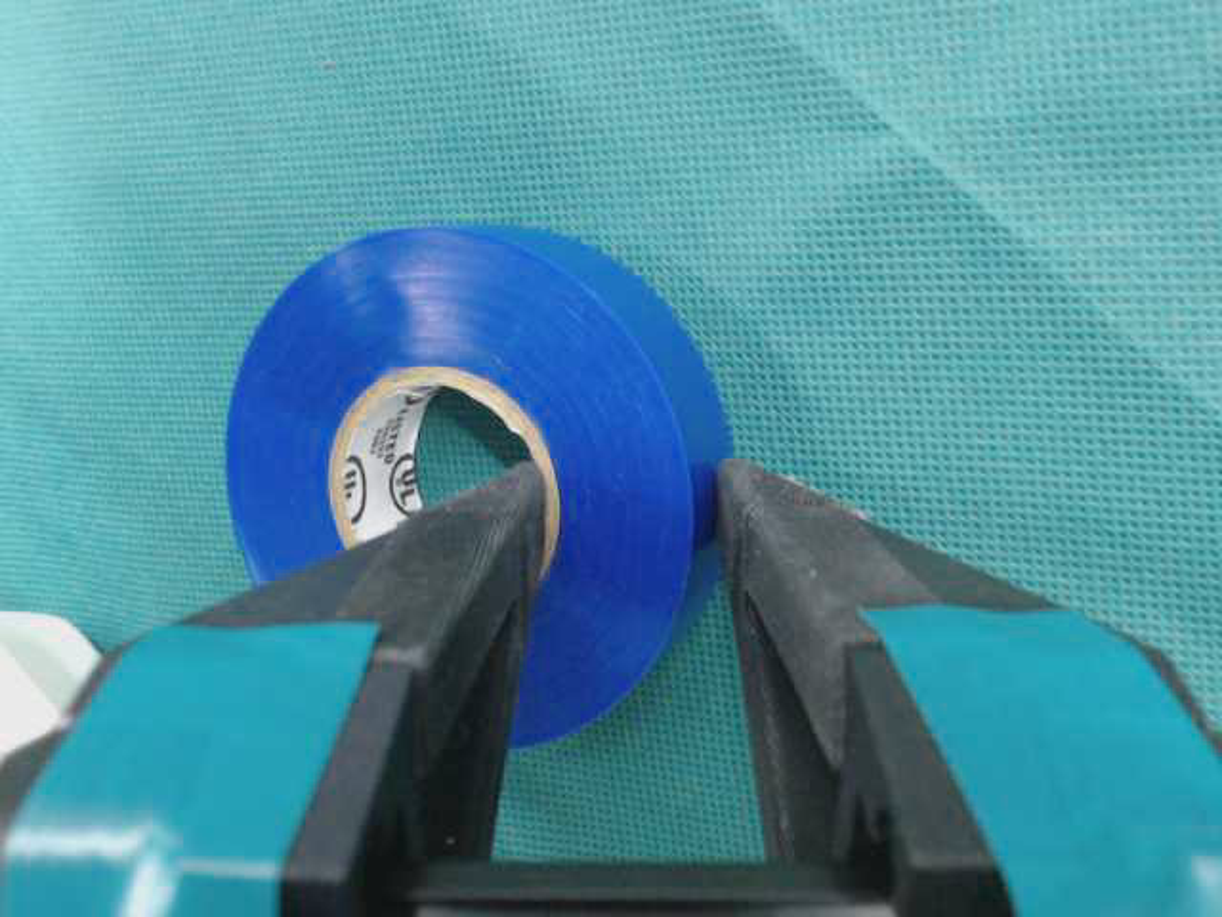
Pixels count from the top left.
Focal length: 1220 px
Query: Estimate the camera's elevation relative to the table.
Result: It's 16.0 cm up.
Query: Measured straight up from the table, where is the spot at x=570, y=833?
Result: It's 0.0 cm up.
